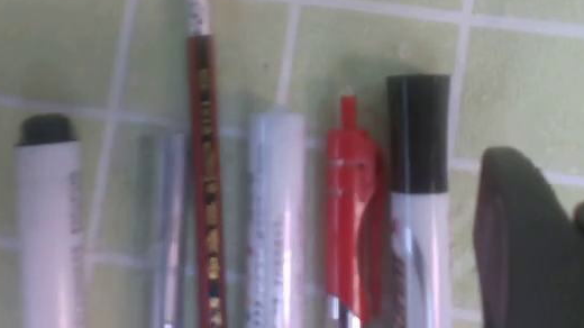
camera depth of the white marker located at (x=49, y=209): 18.2 centimeters.
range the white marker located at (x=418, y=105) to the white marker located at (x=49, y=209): 10.1 centimeters.
